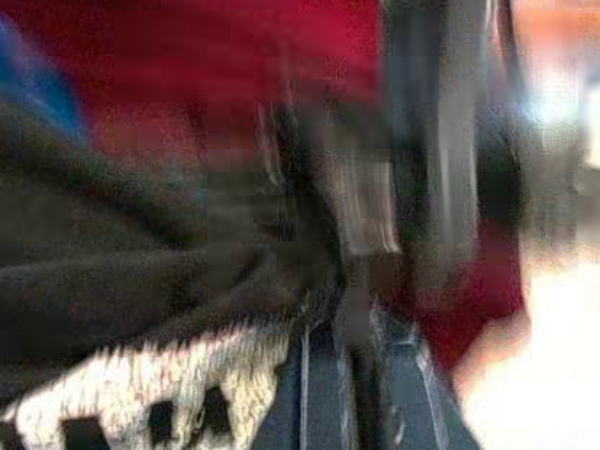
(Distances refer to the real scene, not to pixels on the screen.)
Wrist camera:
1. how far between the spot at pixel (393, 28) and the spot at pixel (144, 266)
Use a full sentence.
The vector from the spot at pixel (393, 28) to the spot at pixel (144, 266) has a length of 0.067 metres.
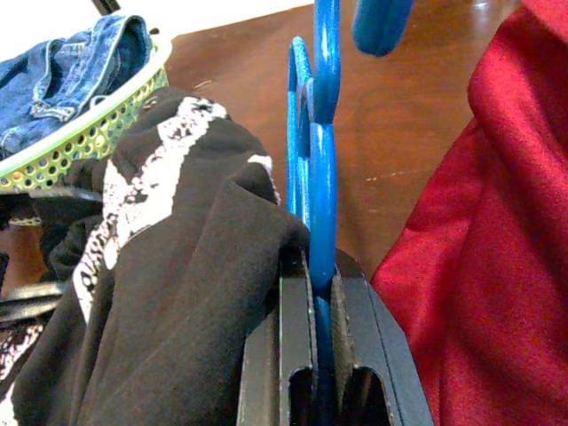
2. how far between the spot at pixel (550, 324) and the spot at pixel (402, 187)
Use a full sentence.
The vector from the spot at pixel (550, 324) to the spot at pixel (402, 187) has a length of 0.132 metres.
